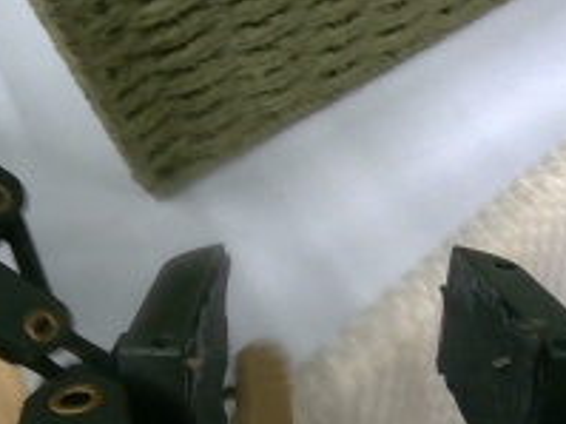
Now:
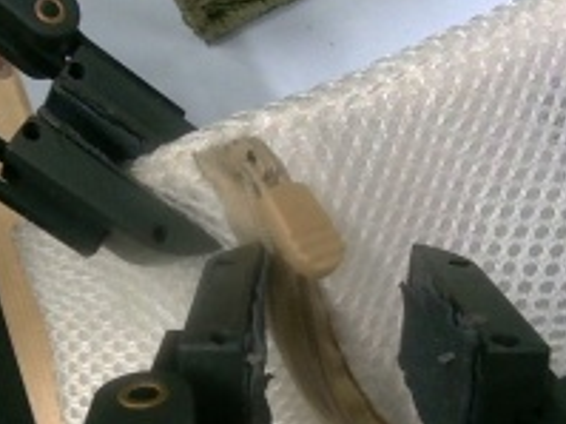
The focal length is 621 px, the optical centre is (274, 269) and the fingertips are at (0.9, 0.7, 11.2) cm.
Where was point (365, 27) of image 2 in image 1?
[313, 178]
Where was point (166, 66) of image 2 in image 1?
[115, 227]
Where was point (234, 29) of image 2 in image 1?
[184, 184]
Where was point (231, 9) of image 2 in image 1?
[180, 167]
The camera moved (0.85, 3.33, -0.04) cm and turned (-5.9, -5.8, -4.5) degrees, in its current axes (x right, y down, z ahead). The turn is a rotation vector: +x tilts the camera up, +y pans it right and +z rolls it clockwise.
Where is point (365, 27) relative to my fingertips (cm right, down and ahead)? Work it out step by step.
In image 1: (313, 178)
Lens distortion: small
Corrected for the turn = (313, 178) rotated by (5.9, 5.8, 4.5) degrees = (388, 116)
Shift in y = 116 - 27 = 89 px
Pixels from centre = 116 - 269 = -153 px
Depth = (focal length * move down - pixels from centre * move ahead) / shift = (621 * 3.33 - (-153) * (-0.04)) / 89 = (2067.93 - 6.12) / 89 = 2061.81 / 89 = 23.2 cm
Right of the camera = (x - centre x) * depth / focal length = (365 - 274) * 23.2 / 621 = 3.4 cm
Down from the camera = (y - centre y) * depth / focal length = (27 - 269) * 23.2 / 621 = -9.0 cm
From the fingertips = (right, down, depth) - fingertips = (3.4, -9.0, 23.2) - (0.9, 0.7, 11.2) = (2.5, -9.7, 12.0) cm
Would closing now pinch that exact spot? no
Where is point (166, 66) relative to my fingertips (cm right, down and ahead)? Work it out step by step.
In image 1: (115, 227)
Lens distortion: small
Corrected for the turn = (115, 227) rotated by (5.9, 5.8, 4.5) degrees = (185, 154)
Shift in y = 154 - 66 = 88 px
Pixels from centre = 154 - 269 = -115 px
Depth = (focal length * move down - pixels from centre * move ahead) / shift = (621 * 3.33 - (-115) * (-0.04)) / 88 = (2067.93 - 4.6) / 88 = 2063.33 / 88 = 23.4 cm
Right of the camera = (x - centre x) * depth / focal length = (166 - 274) * 23.4 / 621 = -4.1 cm
Down from the camera = (y - centre y) * depth / focal length = (66 - 269) * 23.4 / 621 = -7.6 cm
From the fingertips = (right, down, depth) - fingertips = (-4.1, -7.6, 23.4) - (0.9, 0.7, 11.2) = (-5.0, -8.3, 12.2) cm
Would closing now pinch that exact spot? no
